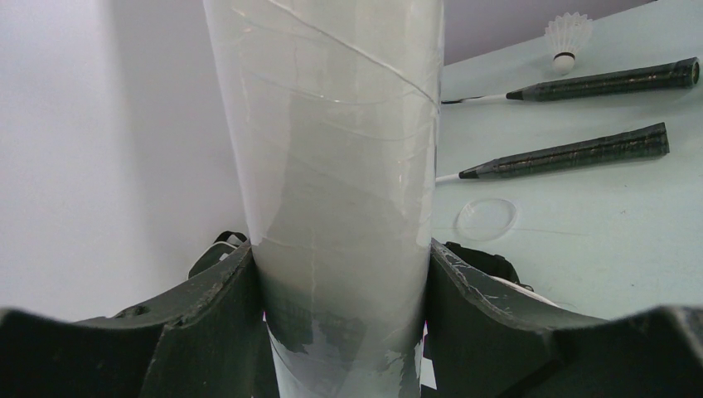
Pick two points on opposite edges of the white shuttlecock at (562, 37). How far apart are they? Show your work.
Actual span ≈ 5.6 cm
Endpoints: (545, 28), (580, 48)
Span in the image = √((580 - 545)² + (48 - 28)²) = 40 px
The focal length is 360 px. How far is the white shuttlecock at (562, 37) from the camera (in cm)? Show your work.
Distance = focal length × actual span / span in the image = 360 × 5.6 / 40 = 50.4 cm
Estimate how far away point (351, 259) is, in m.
0.094
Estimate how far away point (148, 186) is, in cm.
63.9
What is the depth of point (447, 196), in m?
0.464
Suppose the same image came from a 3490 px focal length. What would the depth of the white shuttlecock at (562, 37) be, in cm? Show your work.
Distance = focal length × actual span / span in the image = 3490 × 5.6 / 40 = 488.6 cm
